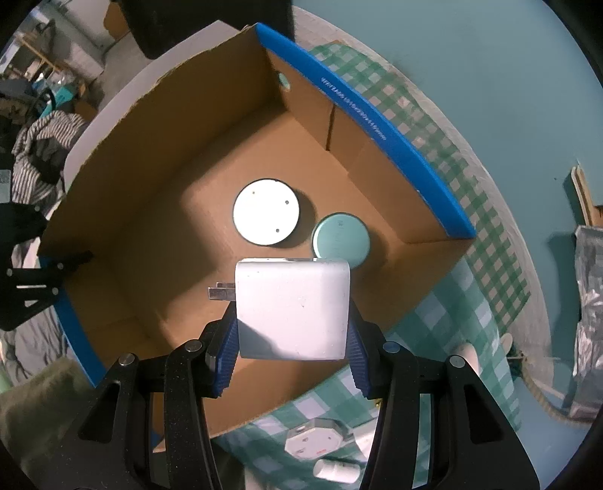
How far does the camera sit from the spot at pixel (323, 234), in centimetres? 16.2 cm
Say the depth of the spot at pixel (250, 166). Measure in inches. 9.2 in
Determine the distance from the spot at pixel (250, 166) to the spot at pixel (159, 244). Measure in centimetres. 13.5 cm
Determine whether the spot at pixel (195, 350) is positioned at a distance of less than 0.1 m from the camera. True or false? True
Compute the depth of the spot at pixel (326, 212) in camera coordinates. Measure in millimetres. 226 mm
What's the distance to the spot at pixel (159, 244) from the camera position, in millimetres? 235 mm
